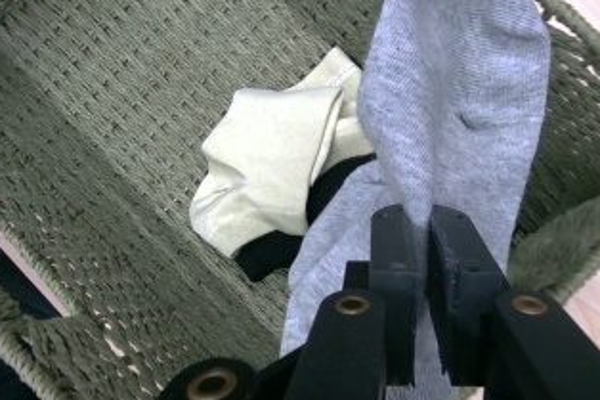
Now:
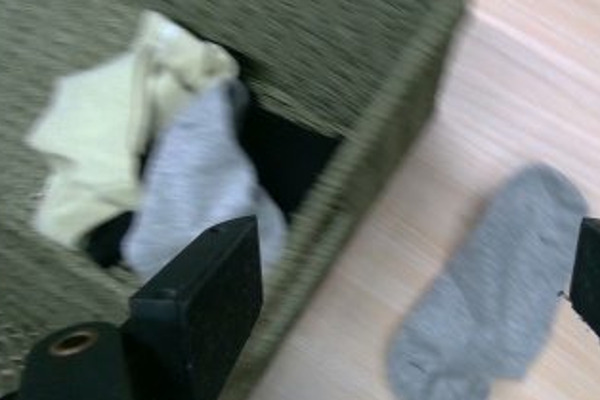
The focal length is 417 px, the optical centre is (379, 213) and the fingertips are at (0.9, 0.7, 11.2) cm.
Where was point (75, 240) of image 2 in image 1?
[230, 249]
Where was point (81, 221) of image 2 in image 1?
[240, 233]
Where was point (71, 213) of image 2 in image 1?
[233, 224]
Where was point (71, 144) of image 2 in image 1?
[245, 159]
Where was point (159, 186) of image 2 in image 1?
[335, 227]
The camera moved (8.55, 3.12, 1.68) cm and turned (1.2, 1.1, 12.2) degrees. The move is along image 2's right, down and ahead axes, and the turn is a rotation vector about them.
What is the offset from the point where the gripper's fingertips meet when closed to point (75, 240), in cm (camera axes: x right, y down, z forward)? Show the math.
In image 1: (230, 249)
Lens distortion: small
Without the rotation = (230, 249) rotated by (-1.2, -1.1, -12.2) degrees = (233, 290)
Parallax in x = 233 - 75 = 158 px
Pixels from centre = 233 - 379 = -146 px
Depth = (focal length * move right - pixels from centre * move ahead) / parallax = (417 * 8.55 - (-146) * 1.68) / 158 = (3565.35 - (-245.28)) / 158 = 3810.63 / 158 = 24.1 cm
Right of the camera ≈ -17.8 cm
Down from the camera ≈ 1.5 cm
From the fingertips = (right, down, depth) - fingertips = (-17.8, 1.5, 24.1) - (0.9, 0.7, 11.2) = (-18.7, 0.8, 12.9) cm
Would the fingertips close on that exact spot? no
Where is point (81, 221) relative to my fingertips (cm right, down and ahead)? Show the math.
In image 1: (240, 233)
Lens distortion: small
Without the rotation = (240, 233) rotated by (-1.2, -1.1, -12.2) degrees = (239, 272)
Parallax in x = 239 - 81 = 158 px
Pixels from centre = 239 - 379 = -140 px
Depth = (focal length * move right - pixels from centre * move ahead) / parallax = (417 * 8.55 - (-140) * 1.68) / 158 = (3565.35 - (-235.2)) / 158 = 3800.55 / 158 = 24.1 cm
Right of the camera ≈ -17.4 cm
Down from the camera ≈ 0.4 cm
From the fingertips = (right, down, depth) - fingertips = (-17.4, 0.4, 24.1) - (0.9, 0.7, 11.2) = (-18.3, -0.3, 12.9) cm
Would the fingertips close on that exact spot? no
